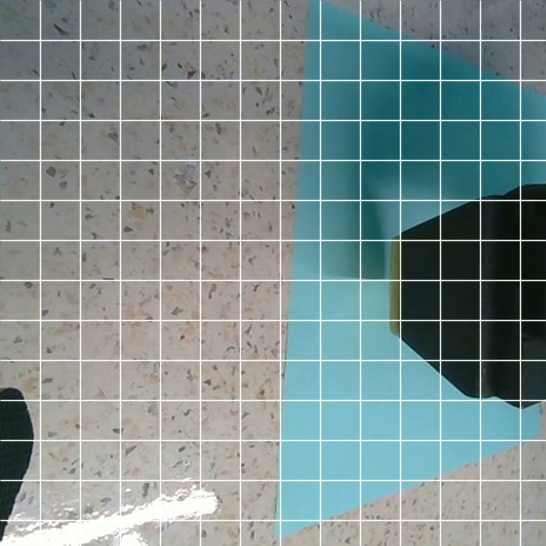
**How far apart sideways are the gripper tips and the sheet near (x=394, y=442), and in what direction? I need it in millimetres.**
46 right

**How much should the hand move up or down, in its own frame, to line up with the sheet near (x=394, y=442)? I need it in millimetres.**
120 down

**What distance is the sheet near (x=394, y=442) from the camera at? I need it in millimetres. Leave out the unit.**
235

